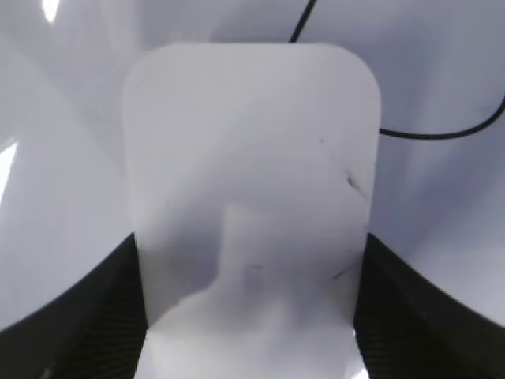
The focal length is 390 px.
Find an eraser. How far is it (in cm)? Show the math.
Pixel: (252, 198)
Edges: (131, 211), (368, 211)
Size in the image = 368 - 131 = 237 px
Real size ~ 6.1 cm
Depth = focal length * real size / size in the image = 390 * 6.1 / 237 = 10.0 cm
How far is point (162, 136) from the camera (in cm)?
9.5
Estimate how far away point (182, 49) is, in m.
0.09
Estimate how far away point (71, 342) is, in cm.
6.8
